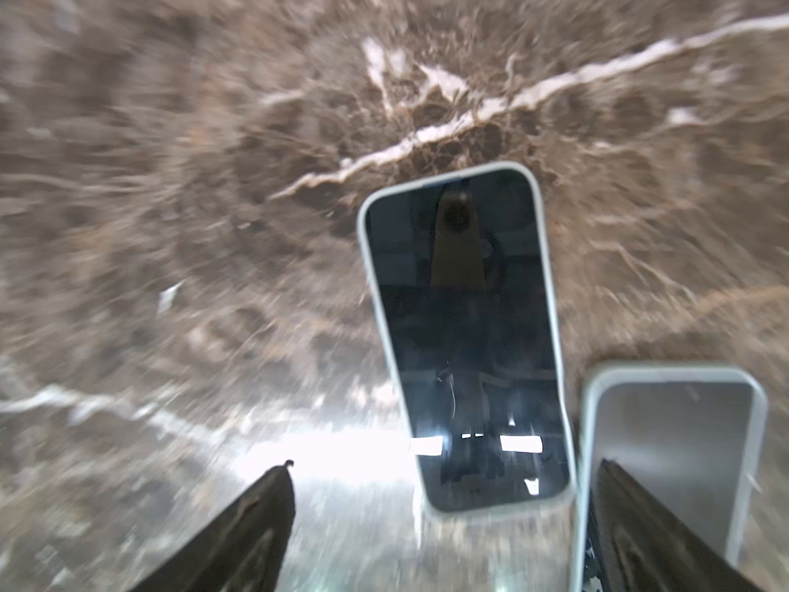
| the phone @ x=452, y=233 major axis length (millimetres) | 148 |
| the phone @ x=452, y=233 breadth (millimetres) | 75 |
